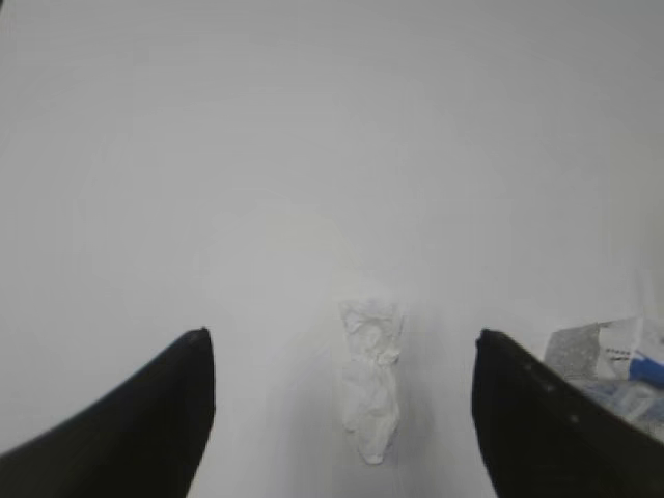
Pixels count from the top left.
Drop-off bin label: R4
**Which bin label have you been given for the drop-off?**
R4

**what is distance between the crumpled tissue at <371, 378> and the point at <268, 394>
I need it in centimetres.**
7.4

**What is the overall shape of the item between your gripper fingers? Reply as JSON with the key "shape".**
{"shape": "long narrow strip"}

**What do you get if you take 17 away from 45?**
Taking 17 away from 45 leaves 28.

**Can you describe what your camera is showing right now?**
Two dark gripper fingers are over a plain whitish surface, with a thin, wrinkled white strip between them and a crinkled, partly see-through item with some blue on it at the right edge.

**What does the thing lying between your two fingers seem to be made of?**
Thin paper or plastic film

